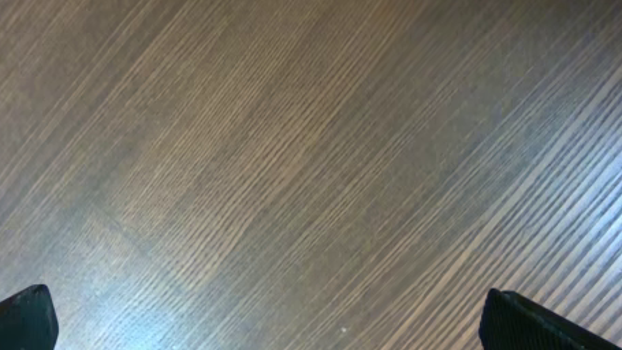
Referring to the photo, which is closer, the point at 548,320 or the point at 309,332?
the point at 548,320

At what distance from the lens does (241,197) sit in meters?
0.309

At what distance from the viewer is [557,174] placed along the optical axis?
0.985 feet

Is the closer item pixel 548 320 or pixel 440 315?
pixel 548 320

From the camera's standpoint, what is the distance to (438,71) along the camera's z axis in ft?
0.984

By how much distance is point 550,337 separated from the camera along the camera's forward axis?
0.078 m

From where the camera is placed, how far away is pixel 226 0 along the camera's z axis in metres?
0.303

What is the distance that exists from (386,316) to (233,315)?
10.5 cm

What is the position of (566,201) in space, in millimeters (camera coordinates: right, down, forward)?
(165, 17, 301)

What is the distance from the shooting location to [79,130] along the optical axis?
0.311 metres

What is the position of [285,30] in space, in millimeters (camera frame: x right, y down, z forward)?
(-18, -100, 303)

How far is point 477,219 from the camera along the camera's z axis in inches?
11.95

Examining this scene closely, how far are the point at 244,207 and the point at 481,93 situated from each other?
0.177 meters

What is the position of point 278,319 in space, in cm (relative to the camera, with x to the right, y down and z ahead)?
(-2.3, 9.9, 31.2)

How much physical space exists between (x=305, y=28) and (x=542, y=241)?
8.31 inches

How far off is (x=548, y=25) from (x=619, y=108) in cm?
7.0

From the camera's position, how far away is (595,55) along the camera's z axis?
29.6 centimetres

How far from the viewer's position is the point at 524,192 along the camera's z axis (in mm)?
302

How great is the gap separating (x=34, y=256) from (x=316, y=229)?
0.685 ft

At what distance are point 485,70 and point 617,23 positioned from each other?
87 mm
